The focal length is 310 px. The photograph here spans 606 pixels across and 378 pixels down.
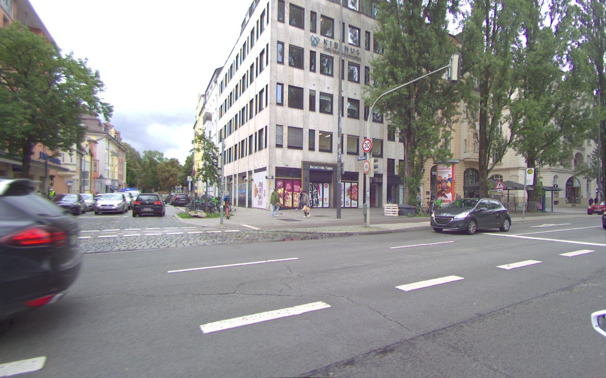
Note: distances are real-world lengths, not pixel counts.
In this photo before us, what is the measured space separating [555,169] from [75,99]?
59.2m

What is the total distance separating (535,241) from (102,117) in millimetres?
20241

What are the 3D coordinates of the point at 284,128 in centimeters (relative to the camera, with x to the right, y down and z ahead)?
(-169, -503, 2564)

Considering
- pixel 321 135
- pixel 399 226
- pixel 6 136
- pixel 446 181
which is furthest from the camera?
pixel 321 135

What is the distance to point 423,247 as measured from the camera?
8.75 m

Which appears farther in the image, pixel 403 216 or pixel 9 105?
pixel 403 216

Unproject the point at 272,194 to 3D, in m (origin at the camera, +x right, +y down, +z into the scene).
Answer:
(-2.05, 0.18, 19.51)

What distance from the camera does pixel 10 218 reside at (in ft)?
9.77

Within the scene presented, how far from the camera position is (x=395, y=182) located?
32.5 m

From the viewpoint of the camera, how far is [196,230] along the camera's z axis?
11281 millimetres

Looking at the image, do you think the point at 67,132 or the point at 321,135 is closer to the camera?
the point at 67,132

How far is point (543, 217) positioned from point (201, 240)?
2199 cm

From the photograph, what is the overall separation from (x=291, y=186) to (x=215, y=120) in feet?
85.3

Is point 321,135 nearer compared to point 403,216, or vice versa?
point 403,216

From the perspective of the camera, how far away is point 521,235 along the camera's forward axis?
11.6 metres

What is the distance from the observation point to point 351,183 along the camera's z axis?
29.3 metres

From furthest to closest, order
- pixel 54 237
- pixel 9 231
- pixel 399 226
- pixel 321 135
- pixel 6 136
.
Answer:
pixel 321 135
pixel 6 136
pixel 399 226
pixel 54 237
pixel 9 231

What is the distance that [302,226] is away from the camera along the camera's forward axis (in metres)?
12.9

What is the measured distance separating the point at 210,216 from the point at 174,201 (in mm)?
23916

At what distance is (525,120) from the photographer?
2675 cm

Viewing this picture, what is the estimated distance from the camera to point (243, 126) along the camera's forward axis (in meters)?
31.6

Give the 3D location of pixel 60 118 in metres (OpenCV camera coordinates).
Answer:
(-12.69, -3.62, 16.13)

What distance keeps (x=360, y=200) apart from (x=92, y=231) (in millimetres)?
27560
